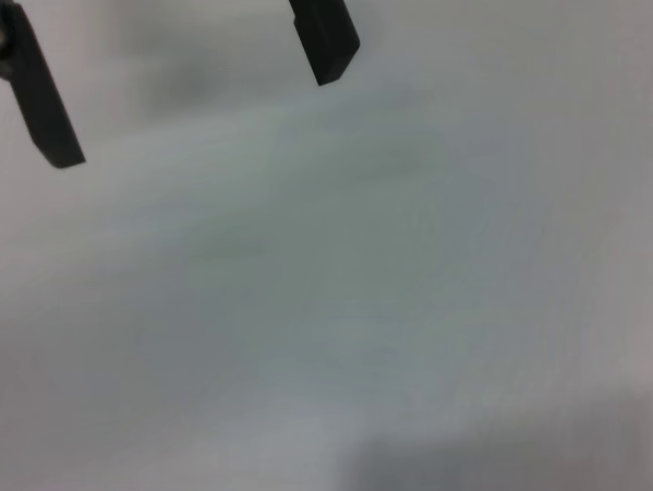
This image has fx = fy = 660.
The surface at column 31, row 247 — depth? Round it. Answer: The depth is 24 cm.
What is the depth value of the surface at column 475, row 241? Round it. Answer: It's about 22 cm away.
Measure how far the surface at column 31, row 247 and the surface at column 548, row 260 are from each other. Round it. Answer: About 18 cm, straight-line.
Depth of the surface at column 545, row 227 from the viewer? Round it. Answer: 22 cm.
